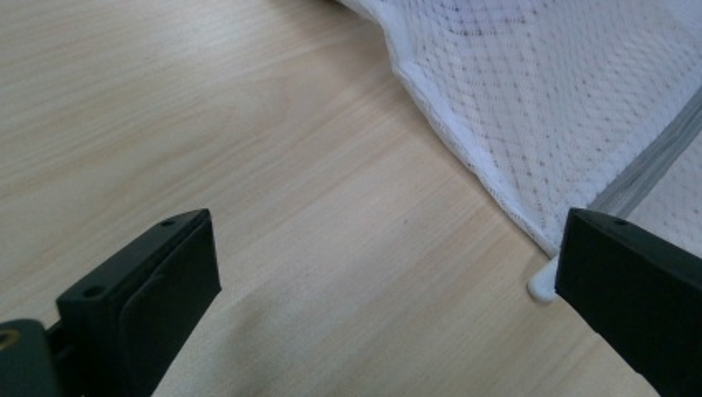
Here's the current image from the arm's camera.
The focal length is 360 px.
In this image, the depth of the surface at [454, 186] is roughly 15.8 cm.
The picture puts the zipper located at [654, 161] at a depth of 16.3 cm.
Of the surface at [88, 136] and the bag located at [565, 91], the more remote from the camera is the bag located at [565, 91].
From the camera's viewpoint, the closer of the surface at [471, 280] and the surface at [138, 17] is the surface at [471, 280].
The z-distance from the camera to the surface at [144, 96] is 16.0 cm.
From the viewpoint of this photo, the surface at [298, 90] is 17.3 cm away.
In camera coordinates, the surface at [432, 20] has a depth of 17.4 cm.
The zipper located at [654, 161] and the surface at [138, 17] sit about 26.0 cm from each other.
